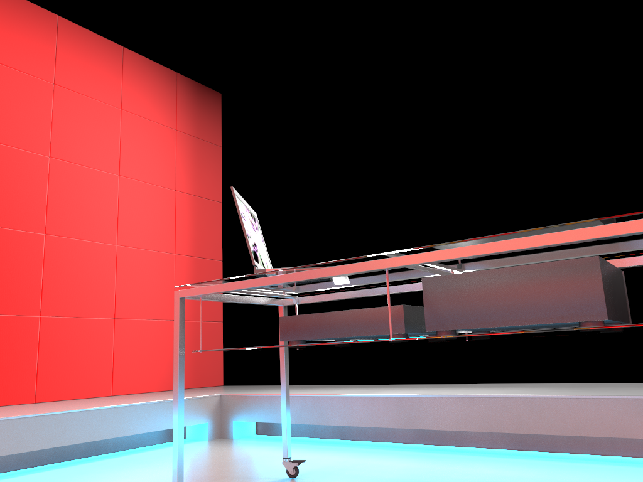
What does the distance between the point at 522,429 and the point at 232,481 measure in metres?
1.18

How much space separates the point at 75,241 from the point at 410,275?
8.47 feet

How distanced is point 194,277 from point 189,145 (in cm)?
107

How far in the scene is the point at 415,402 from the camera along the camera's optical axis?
258 cm

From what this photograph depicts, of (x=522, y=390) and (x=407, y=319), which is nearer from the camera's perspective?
(x=407, y=319)

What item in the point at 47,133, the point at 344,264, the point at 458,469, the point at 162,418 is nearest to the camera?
the point at 344,264

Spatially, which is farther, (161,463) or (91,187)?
(91,187)

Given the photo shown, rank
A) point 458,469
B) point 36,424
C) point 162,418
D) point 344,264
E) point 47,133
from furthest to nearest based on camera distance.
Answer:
point 47,133
point 162,418
point 36,424
point 458,469
point 344,264

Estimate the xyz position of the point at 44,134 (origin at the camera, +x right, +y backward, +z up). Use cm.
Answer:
(-174, -351, 67)

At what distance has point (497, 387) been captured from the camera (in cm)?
287

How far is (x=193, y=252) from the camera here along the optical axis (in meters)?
4.37

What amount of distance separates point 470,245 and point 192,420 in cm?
236

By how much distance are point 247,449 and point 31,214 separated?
192 centimetres

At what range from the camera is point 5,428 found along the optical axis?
2321 mm

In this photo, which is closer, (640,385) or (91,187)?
(640,385)

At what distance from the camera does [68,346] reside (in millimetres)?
3424

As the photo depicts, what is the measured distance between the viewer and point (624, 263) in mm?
1530

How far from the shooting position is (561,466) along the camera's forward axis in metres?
2.10

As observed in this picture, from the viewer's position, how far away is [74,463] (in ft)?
8.62

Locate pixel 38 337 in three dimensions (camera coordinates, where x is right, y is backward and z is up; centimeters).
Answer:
(-167, -329, -57)

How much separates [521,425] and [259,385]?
231cm

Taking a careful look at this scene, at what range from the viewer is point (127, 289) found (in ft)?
12.5

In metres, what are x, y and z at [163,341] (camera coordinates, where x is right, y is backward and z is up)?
(-1.14, -4.00, -0.72)
